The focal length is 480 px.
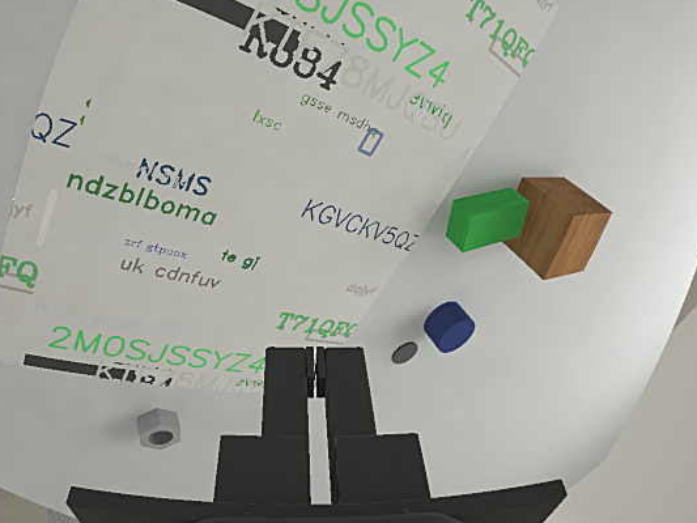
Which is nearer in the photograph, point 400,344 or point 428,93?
point 428,93

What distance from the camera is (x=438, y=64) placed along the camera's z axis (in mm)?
215

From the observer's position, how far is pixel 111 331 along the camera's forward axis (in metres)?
0.222

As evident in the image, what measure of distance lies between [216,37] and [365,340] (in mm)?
217

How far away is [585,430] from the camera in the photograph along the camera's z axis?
891 mm

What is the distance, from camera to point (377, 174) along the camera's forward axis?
0.239 metres

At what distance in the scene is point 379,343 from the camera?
0.329 meters

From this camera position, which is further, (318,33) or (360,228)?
(360,228)

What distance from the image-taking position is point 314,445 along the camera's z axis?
38.3 cm

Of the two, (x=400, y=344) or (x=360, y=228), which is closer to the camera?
(x=360, y=228)

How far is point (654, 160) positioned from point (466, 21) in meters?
0.276

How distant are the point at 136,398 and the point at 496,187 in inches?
9.96

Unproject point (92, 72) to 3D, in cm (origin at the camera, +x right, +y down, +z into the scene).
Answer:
(-9.2, -6.9, 14.8)

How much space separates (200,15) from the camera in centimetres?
15.5

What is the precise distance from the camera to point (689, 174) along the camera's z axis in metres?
0.430

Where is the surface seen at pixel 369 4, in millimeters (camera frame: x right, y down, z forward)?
(11, -107, 182)

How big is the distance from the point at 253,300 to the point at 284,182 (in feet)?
0.231
